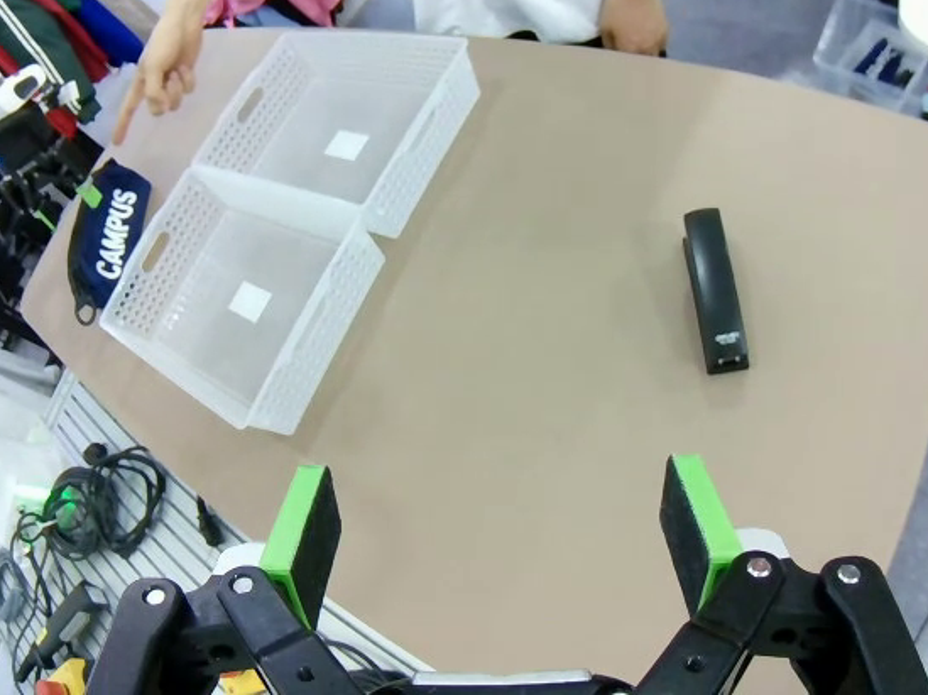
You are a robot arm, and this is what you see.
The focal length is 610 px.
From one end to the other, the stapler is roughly 4.7 inches.
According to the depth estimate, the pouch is 28.3 inches from the camera.
